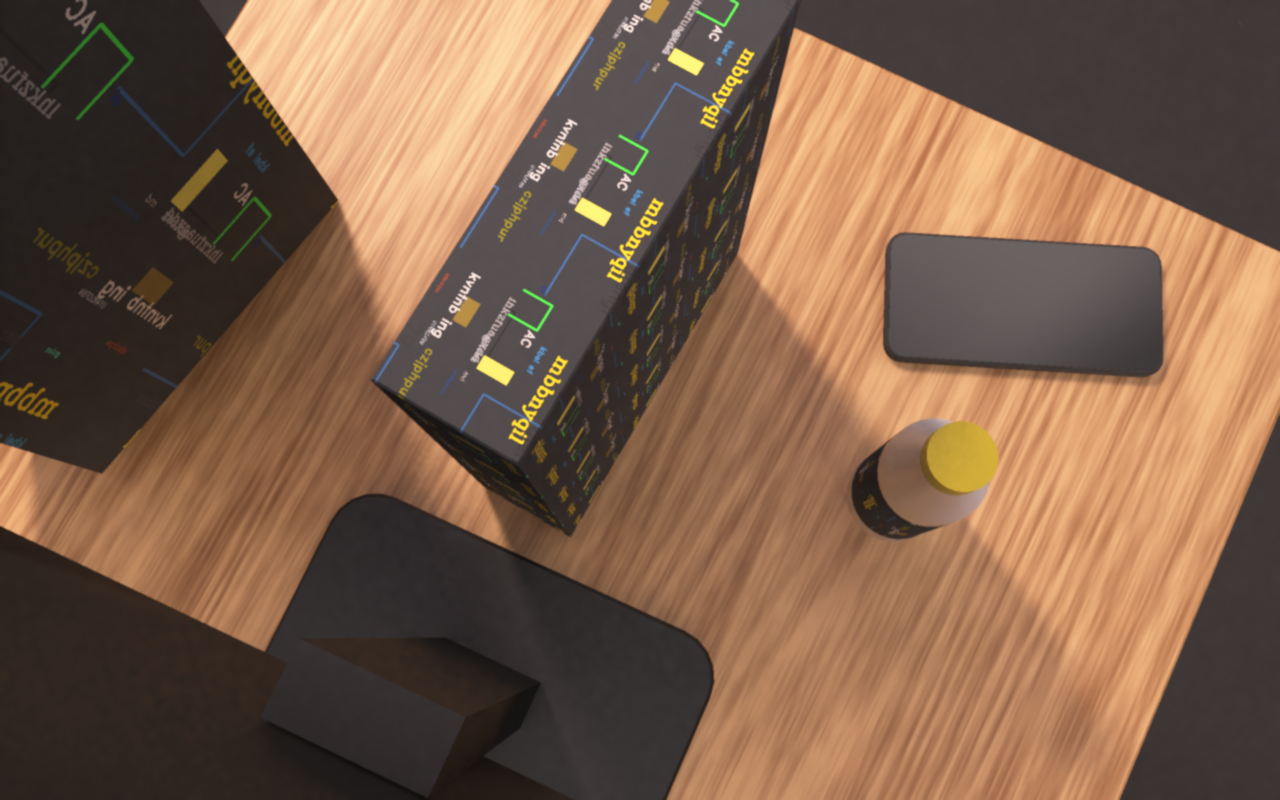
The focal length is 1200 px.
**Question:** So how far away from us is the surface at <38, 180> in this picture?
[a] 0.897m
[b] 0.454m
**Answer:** b

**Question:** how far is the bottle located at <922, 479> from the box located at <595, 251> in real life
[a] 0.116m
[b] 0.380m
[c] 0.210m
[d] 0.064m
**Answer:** c

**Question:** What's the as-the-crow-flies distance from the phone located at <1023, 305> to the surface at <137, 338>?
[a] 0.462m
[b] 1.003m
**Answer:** a

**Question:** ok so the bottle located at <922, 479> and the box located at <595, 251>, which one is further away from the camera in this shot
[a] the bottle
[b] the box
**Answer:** a

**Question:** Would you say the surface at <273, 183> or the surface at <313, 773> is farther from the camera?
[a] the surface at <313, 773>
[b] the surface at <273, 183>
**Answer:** b

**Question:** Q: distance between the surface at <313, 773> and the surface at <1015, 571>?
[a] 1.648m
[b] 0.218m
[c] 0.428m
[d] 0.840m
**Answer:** c

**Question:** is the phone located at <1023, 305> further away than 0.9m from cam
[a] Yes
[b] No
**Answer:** b

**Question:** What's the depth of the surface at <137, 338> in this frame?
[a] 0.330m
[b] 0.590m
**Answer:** b

